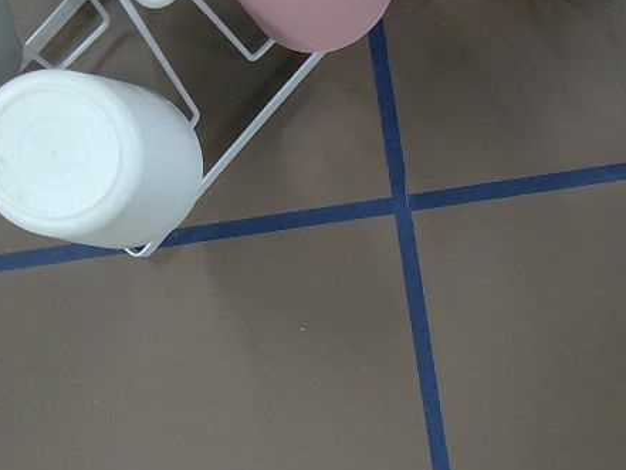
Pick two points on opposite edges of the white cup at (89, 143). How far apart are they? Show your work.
Actual size ≈ 5.9 cm
Endpoints: (69, 240), (104, 78)
Apparent size = √((104 − 69)² + (240 − 78)²) = 166 px
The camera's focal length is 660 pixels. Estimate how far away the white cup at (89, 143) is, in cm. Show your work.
Depth = focal length × actual size ÷ apparent size = 660 × 5.9 ÷ 166 = 23.5 cm
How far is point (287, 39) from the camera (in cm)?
32.6
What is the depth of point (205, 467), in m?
0.38
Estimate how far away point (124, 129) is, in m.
0.23
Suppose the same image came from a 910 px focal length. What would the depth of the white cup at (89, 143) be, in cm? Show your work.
Depth = focal length × actual size ÷ apparent size = 910 × 5.9 ÷ 166 = 32.3 cm
